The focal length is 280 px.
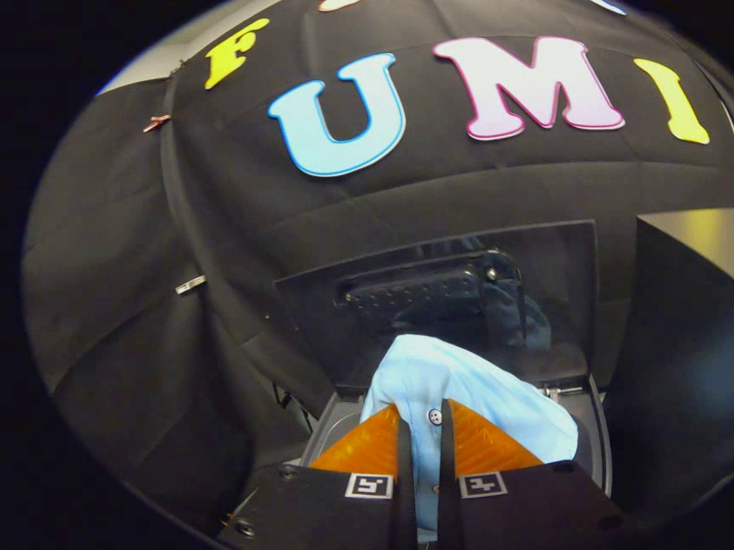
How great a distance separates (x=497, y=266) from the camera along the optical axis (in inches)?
8.44

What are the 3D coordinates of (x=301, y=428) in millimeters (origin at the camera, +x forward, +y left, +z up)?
(1169, 375, -861)

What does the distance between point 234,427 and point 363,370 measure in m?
0.95

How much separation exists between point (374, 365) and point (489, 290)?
0.19 meters

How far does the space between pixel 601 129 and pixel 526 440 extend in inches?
25.34

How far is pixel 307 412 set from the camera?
116.0 cm

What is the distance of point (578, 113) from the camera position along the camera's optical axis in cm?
34.4

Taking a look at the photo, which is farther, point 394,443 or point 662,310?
point 662,310

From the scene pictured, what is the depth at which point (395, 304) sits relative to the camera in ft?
0.89

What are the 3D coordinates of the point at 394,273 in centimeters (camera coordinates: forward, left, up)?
(26.2, -2.5, 0.1)

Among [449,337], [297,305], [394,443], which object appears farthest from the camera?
[297,305]

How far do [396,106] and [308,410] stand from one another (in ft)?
4.37

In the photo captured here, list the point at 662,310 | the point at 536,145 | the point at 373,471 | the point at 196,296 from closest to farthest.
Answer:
the point at 373,471 < the point at 662,310 < the point at 536,145 < the point at 196,296

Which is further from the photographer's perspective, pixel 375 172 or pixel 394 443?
pixel 375 172

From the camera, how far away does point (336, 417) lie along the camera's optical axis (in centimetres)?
36.8

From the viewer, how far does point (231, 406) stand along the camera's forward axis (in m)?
0.89

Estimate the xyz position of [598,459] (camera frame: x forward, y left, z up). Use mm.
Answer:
(132, -206, -205)

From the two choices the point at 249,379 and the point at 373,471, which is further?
the point at 249,379

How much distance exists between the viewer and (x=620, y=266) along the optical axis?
17.13 inches

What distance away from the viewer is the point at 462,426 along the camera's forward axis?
96 millimetres

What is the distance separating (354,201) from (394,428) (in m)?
0.55

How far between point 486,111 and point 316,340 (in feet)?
1.82

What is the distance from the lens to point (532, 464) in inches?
2.26
